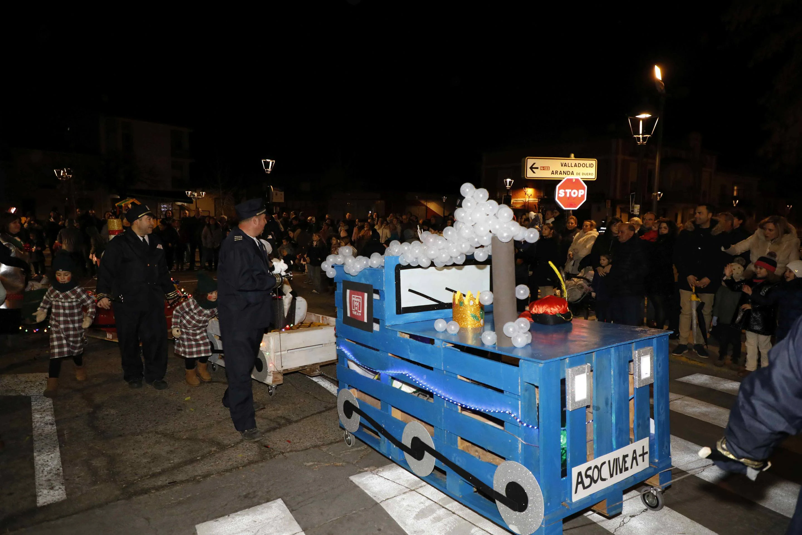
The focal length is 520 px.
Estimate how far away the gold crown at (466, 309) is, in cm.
380.9
